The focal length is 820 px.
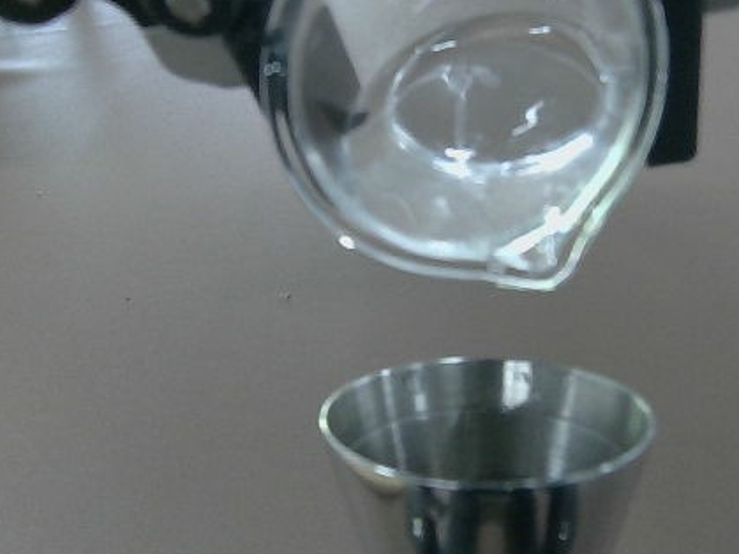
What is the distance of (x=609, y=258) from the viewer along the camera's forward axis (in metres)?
0.438

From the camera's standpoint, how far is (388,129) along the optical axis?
0.526 feet

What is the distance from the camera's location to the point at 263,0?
0.143 meters

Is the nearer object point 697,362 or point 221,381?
point 697,362

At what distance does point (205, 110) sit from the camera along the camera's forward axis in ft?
2.219

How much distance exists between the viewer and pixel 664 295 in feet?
1.332

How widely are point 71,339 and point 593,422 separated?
376 mm

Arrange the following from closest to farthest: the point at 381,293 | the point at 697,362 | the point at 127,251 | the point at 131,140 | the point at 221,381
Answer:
the point at 697,362 → the point at 221,381 → the point at 381,293 → the point at 127,251 → the point at 131,140

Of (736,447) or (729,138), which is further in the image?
(729,138)

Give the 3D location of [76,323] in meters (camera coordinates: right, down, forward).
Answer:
(-0.161, 0.026, 0.464)

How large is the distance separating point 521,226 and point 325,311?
289mm

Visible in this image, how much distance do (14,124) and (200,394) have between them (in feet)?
1.377

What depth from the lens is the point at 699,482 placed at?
1.035 ft

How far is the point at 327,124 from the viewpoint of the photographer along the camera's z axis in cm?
15.6

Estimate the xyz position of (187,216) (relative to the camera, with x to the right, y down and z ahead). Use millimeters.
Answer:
(-118, -40, 543)

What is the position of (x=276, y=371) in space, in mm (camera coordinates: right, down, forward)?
(-46, 46, 407)

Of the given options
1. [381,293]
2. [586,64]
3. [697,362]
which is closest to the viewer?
[586,64]

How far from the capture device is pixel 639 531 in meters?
0.303

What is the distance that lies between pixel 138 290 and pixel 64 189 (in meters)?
0.161

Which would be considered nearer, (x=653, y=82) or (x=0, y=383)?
(x=653, y=82)

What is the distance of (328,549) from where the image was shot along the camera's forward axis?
0.320 metres

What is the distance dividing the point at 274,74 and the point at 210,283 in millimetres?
337

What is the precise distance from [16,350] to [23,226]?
0.138 metres
